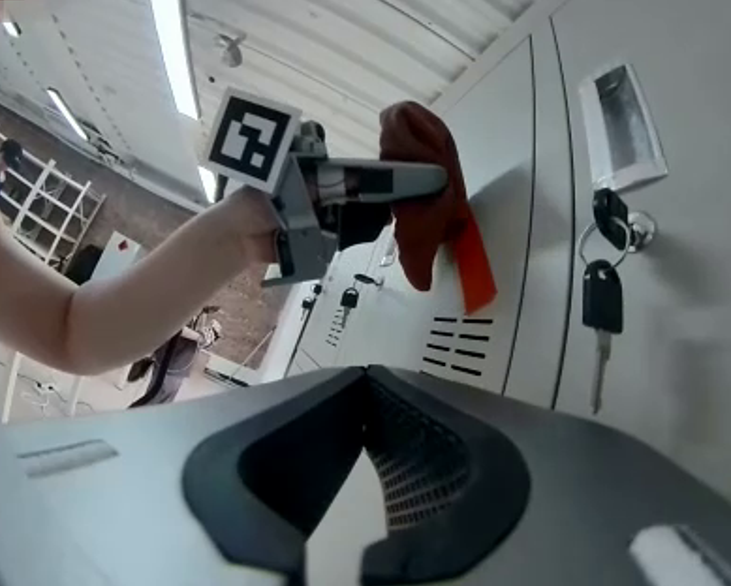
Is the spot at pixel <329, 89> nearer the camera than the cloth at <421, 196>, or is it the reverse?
the cloth at <421, 196>

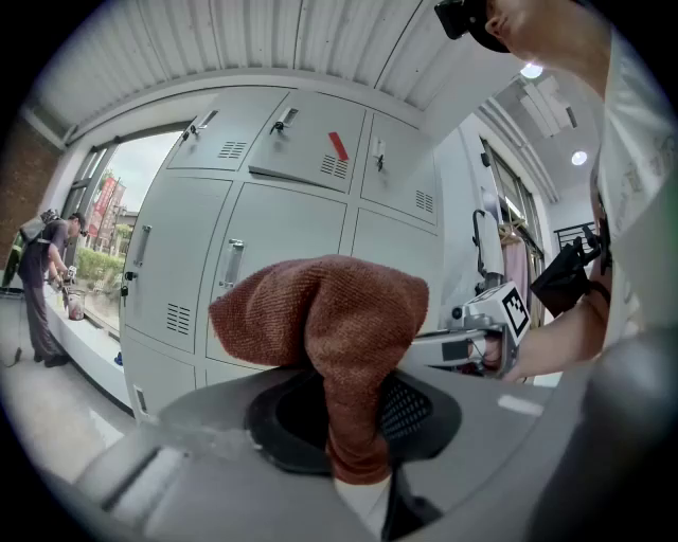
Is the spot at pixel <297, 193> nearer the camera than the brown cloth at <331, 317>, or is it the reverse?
the brown cloth at <331, 317>

